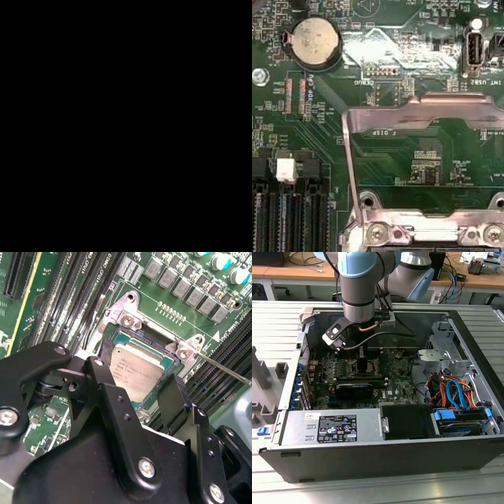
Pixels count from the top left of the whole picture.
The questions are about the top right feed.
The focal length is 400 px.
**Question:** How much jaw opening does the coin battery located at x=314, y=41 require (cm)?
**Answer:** Approximately 2.4 centimeters.

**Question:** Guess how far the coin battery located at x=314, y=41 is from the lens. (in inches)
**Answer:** Maybe 6.5 inches.

